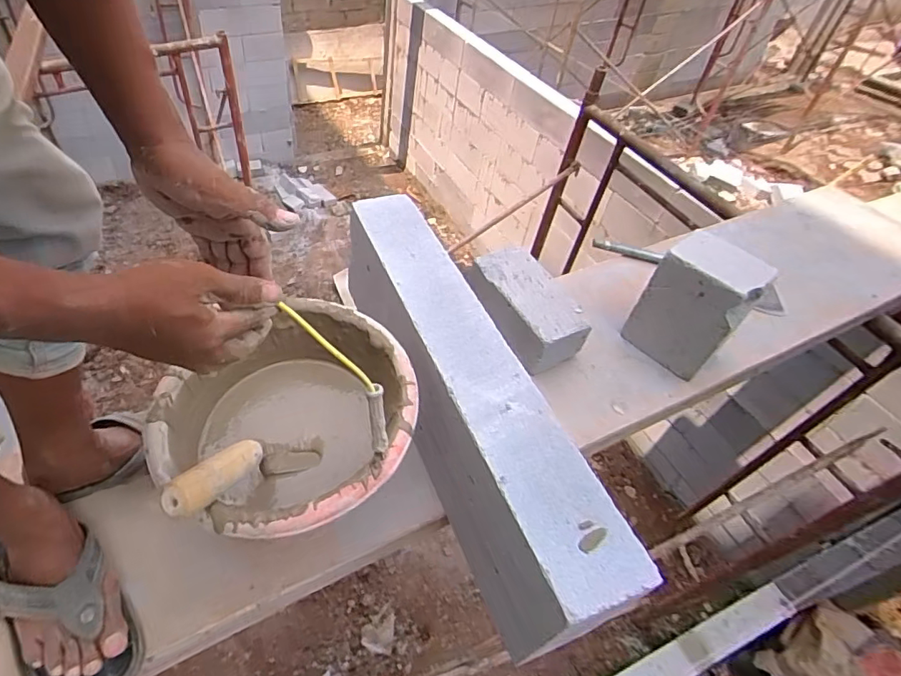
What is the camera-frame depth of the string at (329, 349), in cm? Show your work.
Edges: (278, 302), (376, 391)
Actual size across the line of sight ≈ 11.3 cm
Size in pixels = √((376 − 278)² + (391 − 302)²) = 132 px
Focal length ≈ 510 px
Distance from the camera = focal length × actual size ÷ size in pixels = 510 × 11.3 ÷ 132 = 43.7 cm
